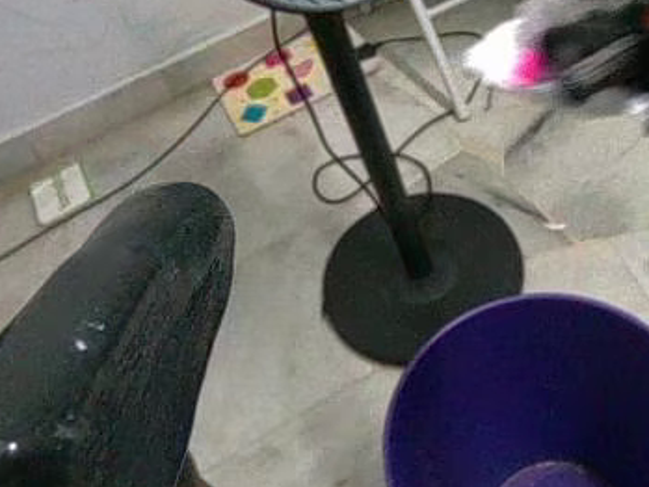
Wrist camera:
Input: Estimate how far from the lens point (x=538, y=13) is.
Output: About 29.3 centimeters from the camera.
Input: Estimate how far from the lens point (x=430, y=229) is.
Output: About 109.0 centimeters from the camera.
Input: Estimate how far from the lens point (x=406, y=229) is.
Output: About 96.9 centimeters from the camera.
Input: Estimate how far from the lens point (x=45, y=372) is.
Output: About 6.3 centimeters from the camera.
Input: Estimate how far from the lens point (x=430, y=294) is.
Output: About 103.1 centimeters from the camera.
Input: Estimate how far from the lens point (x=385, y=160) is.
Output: About 88.4 centimeters from the camera.
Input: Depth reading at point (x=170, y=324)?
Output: About 7.9 centimeters.
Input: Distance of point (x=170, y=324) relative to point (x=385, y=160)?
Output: Roughly 81.7 centimeters in a straight line.
